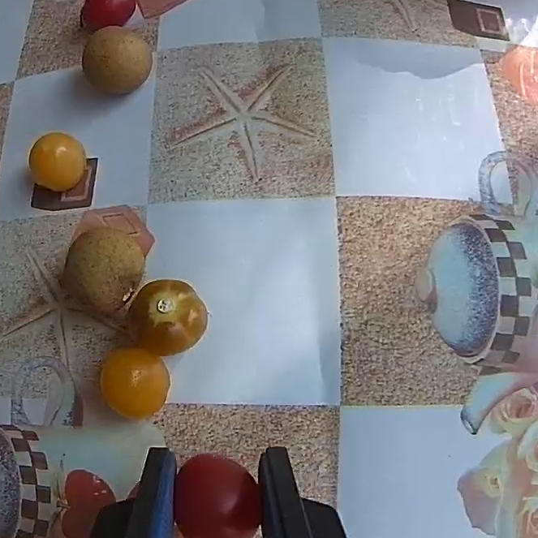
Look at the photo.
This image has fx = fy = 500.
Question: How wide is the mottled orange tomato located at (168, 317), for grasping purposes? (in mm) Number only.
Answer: 22

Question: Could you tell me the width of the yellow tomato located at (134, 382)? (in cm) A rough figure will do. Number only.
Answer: 2

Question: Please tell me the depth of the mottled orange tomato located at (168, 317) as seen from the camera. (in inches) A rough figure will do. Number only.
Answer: 6

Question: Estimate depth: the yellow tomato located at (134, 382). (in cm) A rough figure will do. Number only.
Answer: 14

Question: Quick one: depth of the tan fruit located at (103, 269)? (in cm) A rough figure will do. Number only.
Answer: 14

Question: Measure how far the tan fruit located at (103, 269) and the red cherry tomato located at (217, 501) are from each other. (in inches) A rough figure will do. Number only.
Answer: 3

